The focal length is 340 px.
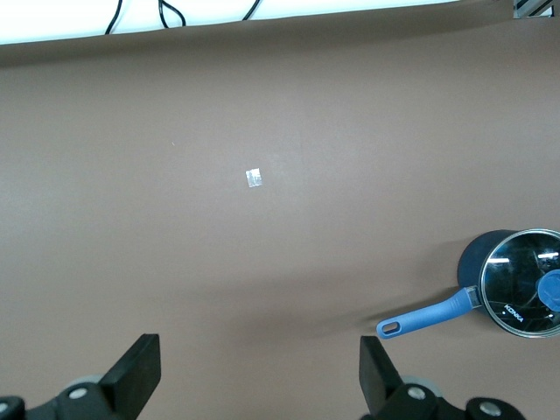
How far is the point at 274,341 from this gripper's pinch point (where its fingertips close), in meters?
0.484

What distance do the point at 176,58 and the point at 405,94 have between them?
41.8 centimetres

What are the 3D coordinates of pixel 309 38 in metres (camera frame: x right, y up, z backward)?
(0.048, 0.316, -0.605)

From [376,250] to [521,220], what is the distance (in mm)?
265

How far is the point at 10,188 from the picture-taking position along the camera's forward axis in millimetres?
620

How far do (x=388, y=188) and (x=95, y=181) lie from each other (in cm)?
53.2

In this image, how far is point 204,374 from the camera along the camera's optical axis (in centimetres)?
62.1

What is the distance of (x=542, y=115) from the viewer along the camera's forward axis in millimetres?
601

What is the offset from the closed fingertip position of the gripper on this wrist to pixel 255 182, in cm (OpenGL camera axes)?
(-3.9, 11.9, -44.8)

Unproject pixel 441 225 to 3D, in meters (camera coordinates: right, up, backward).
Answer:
(0.286, -0.021, -0.608)

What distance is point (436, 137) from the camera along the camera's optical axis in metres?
0.605

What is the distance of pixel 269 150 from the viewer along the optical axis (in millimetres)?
611

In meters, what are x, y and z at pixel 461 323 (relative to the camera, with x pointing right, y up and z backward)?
(0.324, -0.199, -0.610)

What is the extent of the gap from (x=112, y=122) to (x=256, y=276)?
386 millimetres

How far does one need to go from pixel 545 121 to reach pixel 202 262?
0.666 meters

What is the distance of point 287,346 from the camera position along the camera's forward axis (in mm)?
617

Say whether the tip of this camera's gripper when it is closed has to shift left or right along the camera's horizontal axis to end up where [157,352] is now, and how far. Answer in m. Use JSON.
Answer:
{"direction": "left", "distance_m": 0.044}

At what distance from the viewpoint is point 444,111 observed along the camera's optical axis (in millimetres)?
604

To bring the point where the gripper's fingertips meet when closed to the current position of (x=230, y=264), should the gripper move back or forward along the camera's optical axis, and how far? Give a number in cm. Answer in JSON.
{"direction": "forward", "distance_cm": 45.1}

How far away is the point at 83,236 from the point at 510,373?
819mm

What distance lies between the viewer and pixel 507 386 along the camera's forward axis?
61.1cm

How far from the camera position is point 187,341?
0.620 metres
